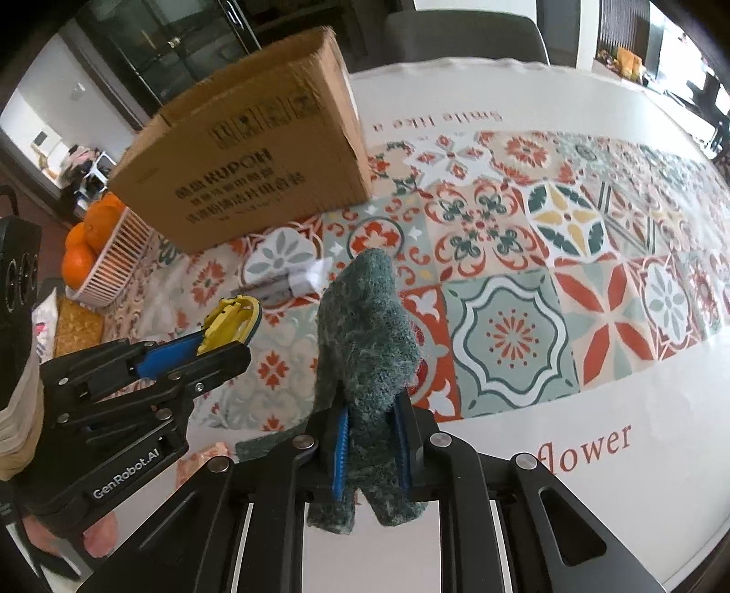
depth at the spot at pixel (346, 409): 3.8 inches
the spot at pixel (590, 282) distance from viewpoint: 7.0 inches
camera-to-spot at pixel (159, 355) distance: 4.9 inches
